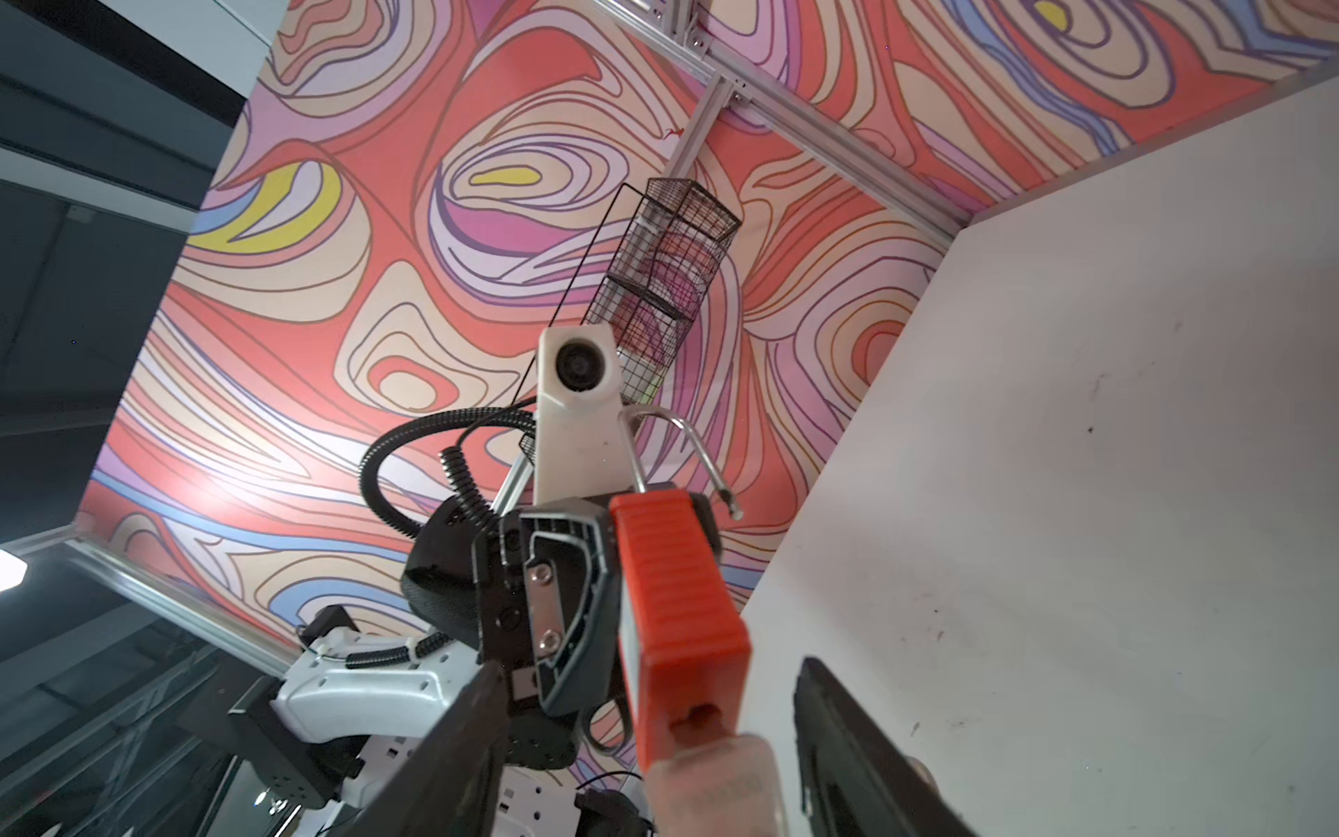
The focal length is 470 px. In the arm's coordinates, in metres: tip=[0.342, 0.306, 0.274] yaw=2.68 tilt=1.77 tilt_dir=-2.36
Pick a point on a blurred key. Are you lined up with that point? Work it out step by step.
Blurred key: pixel (713, 782)
Spot straight below the gripper: (637, 684)
Offset right in the picture ≈ 0.000 m
Offset up in the picture ≈ -0.014 m
Picture right, in the arm's axes = (cos(yaw), sin(yaw)) = (cos(2.68), sin(2.68)) = (-0.895, 0.445)
Picture up, in the arm's axes = (-sin(yaw), cos(yaw)) = (-0.445, -0.895)
Move = offset right · picture right + offset up · picture up = 0.000 · (-0.895, 0.445) + (-0.014) · (-0.445, -0.895) = (0.006, 0.013) m
Target = tip + move = (0.342, 0.306) + (0.006, 0.013) = (0.348, 0.319) m
Length of the move = √(0.006² + 0.013²) = 0.014 m
Lined up (within 0.02 m)? 0.014 < 0.02, so yes
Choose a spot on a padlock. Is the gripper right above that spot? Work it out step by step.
Padlock: pixel (678, 594)
Spot straight below the gripper: (637, 684)
Offset right in the picture ≈ 0.019 m
Offset up in the picture ≈ 0.000 m
Picture right, in the arm's axes = (cos(yaw), sin(yaw)) = (cos(2.68), sin(2.68)) = (-0.895, 0.445)
Picture up, in the arm's axes = (-sin(yaw), cos(yaw)) = (-0.445, -0.895)
Move = offset right · picture right + offset up · picture up = 0.019 · (-0.895, 0.445) + 0.000 · (-0.445, -0.895) = (-0.017, 0.008) m
Target = tip + move = (0.342, 0.306) + (-0.017, 0.008) = (0.325, 0.314) m
Length of the move = √((-0.017)² + 0.008²) = 0.019 m
Lined up (within 0.02 m)? 0.019 < 0.02, so yes
